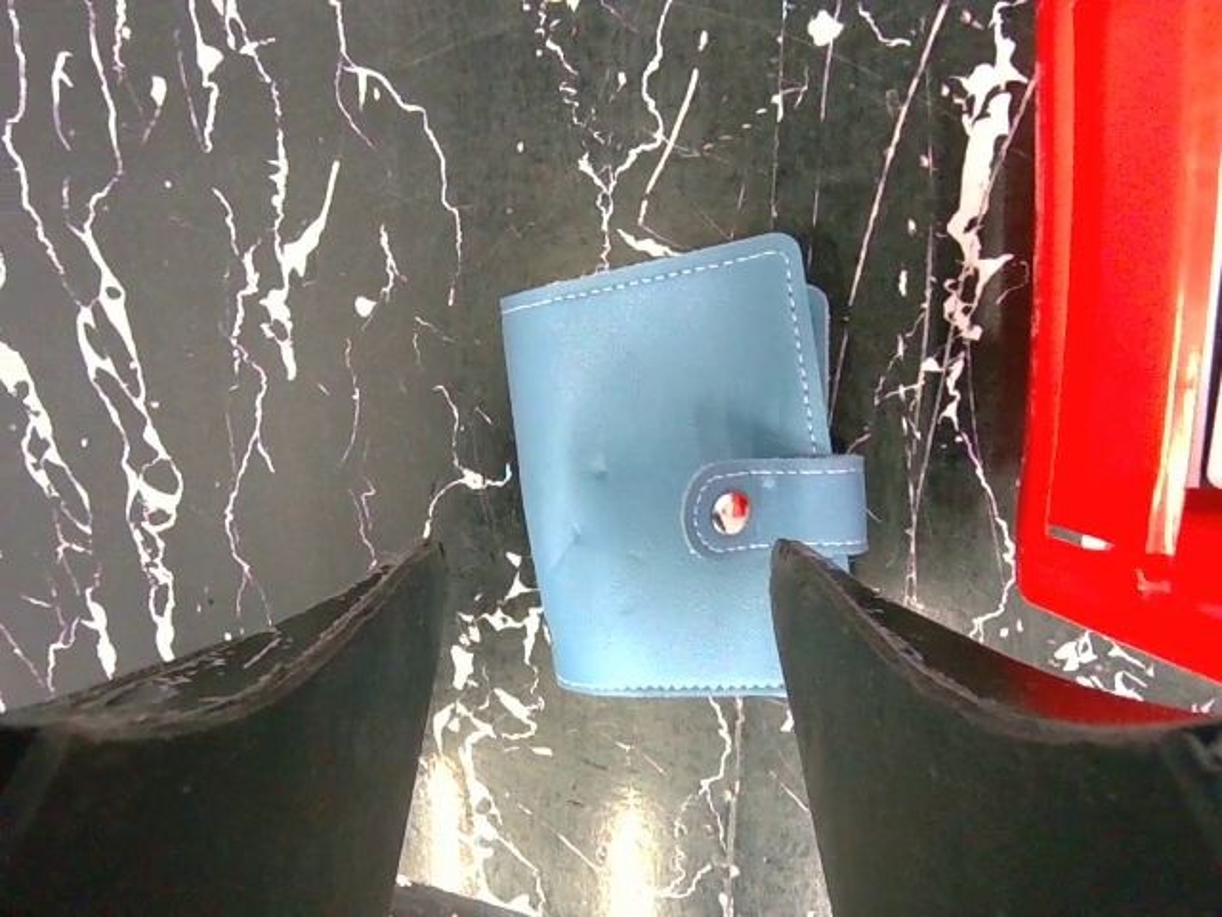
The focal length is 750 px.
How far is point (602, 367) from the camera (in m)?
0.173
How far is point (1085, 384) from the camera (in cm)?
12.7
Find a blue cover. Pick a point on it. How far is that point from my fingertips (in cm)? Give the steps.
Where the fingertips would meet: at (609, 564), depth ~ 14.9 cm
Blue cover: at (669, 381), depth ~ 16.8 cm
Ahead = object depth - fingertip depth = 16.8 - 14.9 = 1.9 cm
Right of the fingertips ~ 1.3 cm
Down from the fingertips ~ -3.9 cm
Distance = sqrt(ahead**2 + right**2 + down**2) = sqrt(1.9**2 + 1.3**2 + (-3.9)**2) = 4.5 cm
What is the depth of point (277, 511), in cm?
23.9
